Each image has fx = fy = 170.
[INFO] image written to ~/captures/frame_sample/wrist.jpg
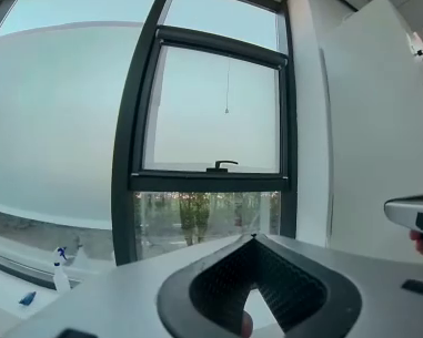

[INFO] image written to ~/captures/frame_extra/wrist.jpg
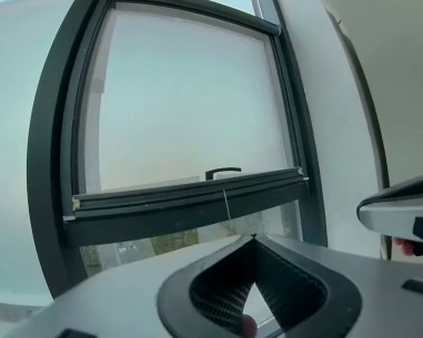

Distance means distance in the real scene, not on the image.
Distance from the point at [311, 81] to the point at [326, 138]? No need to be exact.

approx. 28 cm

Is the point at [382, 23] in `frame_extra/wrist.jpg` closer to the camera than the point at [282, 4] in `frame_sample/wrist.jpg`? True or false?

true

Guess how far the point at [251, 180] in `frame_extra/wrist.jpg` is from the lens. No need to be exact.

approx. 57 cm

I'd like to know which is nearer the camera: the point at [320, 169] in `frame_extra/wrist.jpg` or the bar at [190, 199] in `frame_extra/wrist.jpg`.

the bar at [190, 199] in `frame_extra/wrist.jpg`

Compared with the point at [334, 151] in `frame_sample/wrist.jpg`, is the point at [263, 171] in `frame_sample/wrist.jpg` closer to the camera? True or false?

false

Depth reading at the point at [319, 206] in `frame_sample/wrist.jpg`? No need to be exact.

approx. 71 cm

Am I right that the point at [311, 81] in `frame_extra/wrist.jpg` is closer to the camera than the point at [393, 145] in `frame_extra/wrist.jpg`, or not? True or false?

false

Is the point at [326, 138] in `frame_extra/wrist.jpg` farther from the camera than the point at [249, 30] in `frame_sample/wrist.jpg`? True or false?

false

